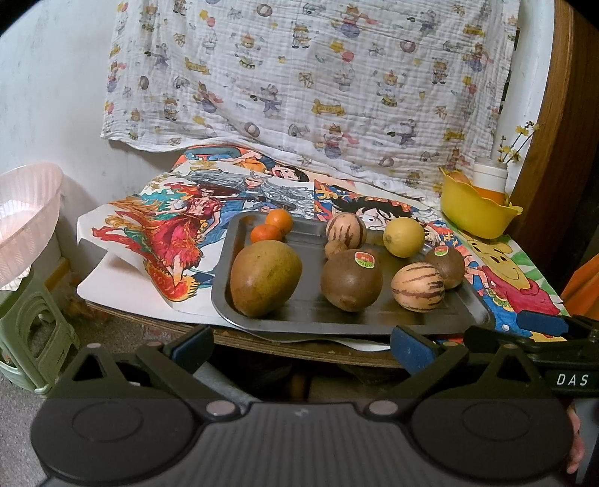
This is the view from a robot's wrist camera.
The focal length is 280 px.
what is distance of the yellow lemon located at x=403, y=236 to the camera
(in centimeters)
34.5

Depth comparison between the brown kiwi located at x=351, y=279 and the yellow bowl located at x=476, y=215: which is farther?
yellow bowl

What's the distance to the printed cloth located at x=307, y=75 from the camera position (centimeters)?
48.1

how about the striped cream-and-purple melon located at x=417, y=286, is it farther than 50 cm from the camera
no

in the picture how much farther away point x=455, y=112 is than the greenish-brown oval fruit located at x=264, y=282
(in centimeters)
31.3

